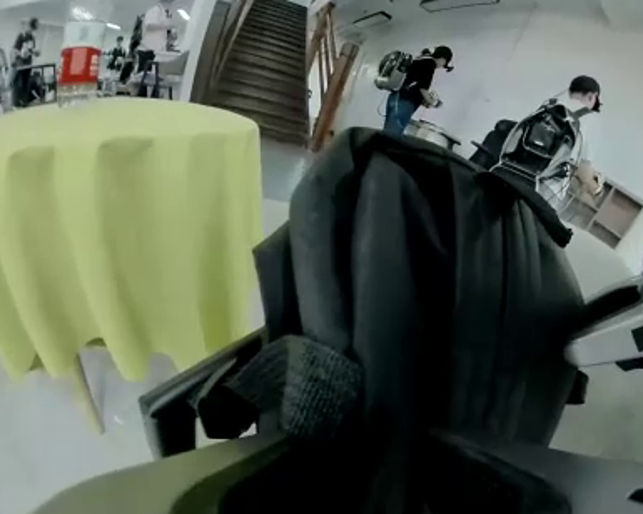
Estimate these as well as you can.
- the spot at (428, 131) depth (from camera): 2.372m
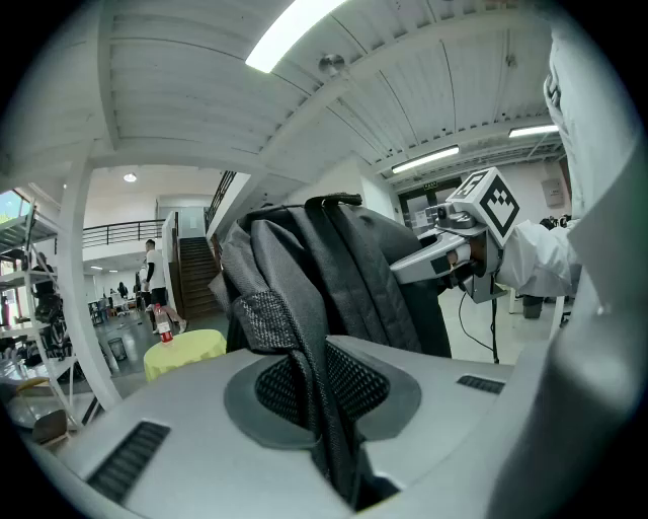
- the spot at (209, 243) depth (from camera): 5.384m
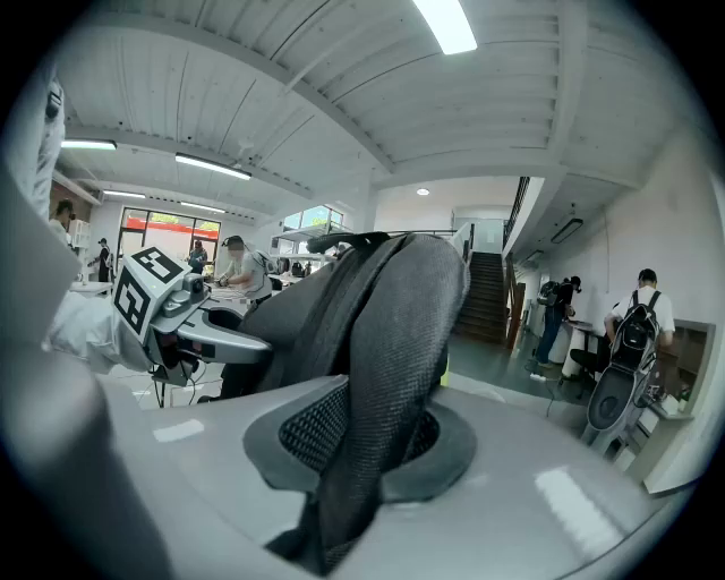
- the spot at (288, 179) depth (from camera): 2.773m
